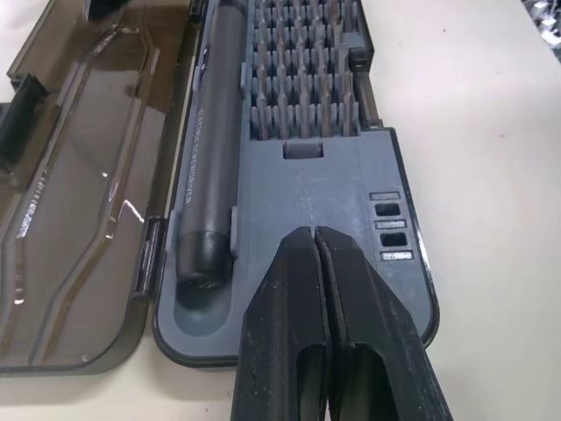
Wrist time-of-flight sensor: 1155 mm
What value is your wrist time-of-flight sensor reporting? 1155 mm
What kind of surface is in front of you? It is a plain, smooth, whitish surface.
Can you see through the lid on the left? Yes, the lid is a tinted, see-through brown.
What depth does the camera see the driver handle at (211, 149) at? Maybe 4.6 inches.
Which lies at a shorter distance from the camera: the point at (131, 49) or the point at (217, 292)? Looks like the point at (217, 292).
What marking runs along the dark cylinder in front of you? Light-coloured lettering that reads "ELECTRIC SCREWDRIVER" runs along it.
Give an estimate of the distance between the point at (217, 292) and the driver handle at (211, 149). The distance is about 1.9 inches.
